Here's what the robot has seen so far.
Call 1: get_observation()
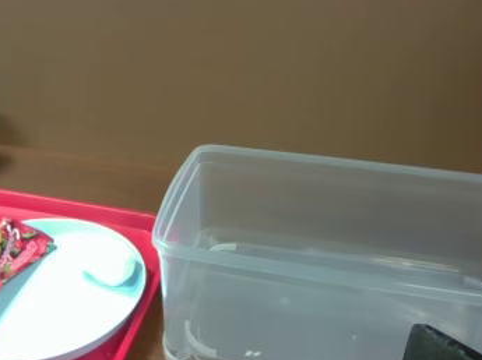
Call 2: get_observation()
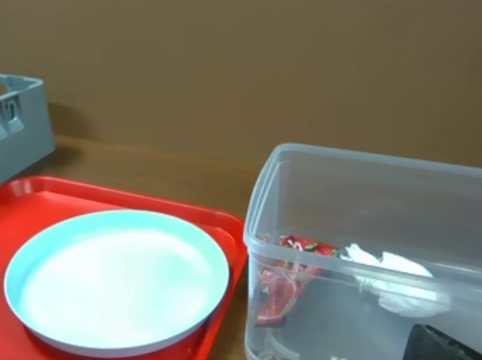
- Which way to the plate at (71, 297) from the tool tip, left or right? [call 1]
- Left.
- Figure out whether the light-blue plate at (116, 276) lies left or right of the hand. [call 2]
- Left.
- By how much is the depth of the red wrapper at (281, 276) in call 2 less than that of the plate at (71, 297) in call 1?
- 95 mm.
